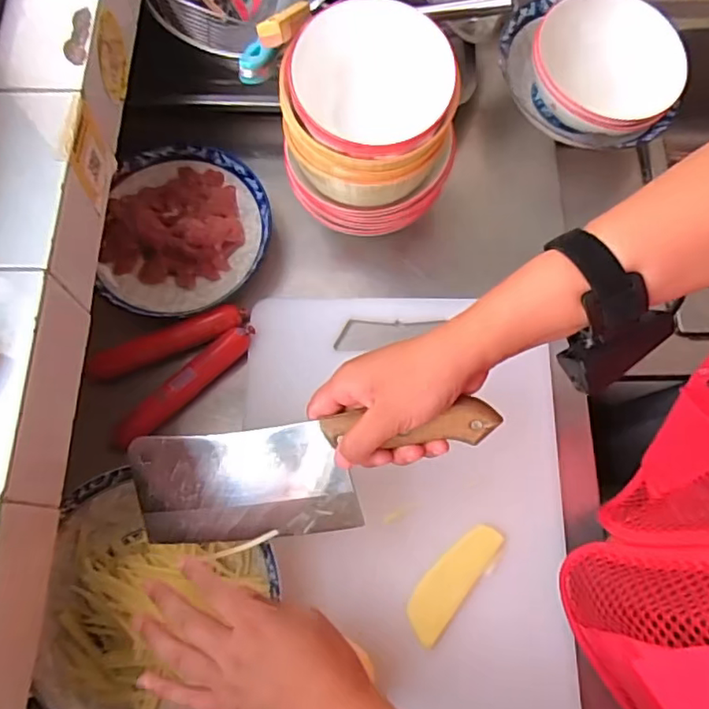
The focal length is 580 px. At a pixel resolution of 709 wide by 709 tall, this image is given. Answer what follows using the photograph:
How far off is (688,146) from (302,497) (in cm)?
79.8

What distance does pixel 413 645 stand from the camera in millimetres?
489

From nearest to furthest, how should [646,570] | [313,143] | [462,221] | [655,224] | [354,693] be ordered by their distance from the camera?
[655,224]
[354,693]
[646,570]
[313,143]
[462,221]

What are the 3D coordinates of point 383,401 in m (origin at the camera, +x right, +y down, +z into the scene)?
(0.018, 0.029, 0.367)

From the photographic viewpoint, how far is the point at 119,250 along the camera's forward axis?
1.987 ft

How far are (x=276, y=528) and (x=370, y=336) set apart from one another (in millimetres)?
228

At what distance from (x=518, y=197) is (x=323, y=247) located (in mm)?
240

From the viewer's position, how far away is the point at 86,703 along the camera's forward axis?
473 mm

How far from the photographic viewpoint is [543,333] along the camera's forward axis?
1.156ft

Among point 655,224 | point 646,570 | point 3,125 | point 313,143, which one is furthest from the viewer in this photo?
point 3,125

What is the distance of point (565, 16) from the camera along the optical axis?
23.75 inches

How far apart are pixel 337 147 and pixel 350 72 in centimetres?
8.4

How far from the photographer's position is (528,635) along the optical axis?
512mm

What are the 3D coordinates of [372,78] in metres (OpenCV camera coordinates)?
(0.015, -0.236, 0.497)

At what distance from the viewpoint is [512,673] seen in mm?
494

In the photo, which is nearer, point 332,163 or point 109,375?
point 332,163

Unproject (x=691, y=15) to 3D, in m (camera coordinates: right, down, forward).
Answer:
(0.426, -0.429, 0.738)

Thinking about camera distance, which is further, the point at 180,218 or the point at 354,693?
the point at 180,218

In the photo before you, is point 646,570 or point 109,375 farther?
point 109,375

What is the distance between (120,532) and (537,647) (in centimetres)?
38.0

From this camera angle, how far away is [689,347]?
0.592 meters

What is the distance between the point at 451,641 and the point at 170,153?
0.554 m

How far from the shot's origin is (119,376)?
58.0 cm
